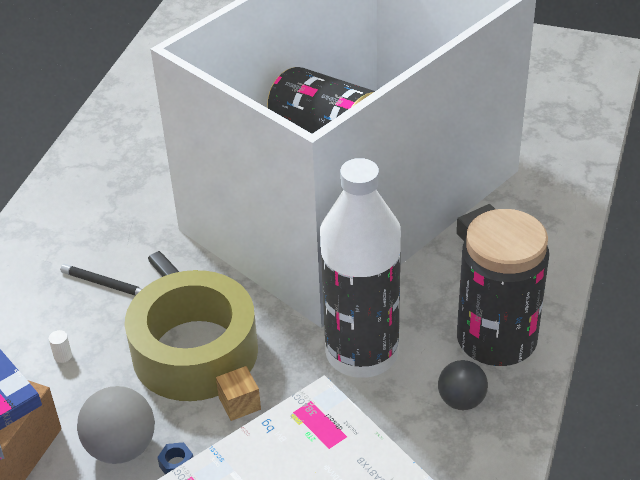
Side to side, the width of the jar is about 71 millimetres.
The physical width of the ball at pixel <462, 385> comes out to 41 millimetres.
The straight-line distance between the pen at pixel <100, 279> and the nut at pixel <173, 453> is 223 millimetres.
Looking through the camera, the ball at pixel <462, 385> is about 1005 millimetres away.
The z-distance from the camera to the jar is 992 millimetres.
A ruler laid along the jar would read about 143 millimetres.
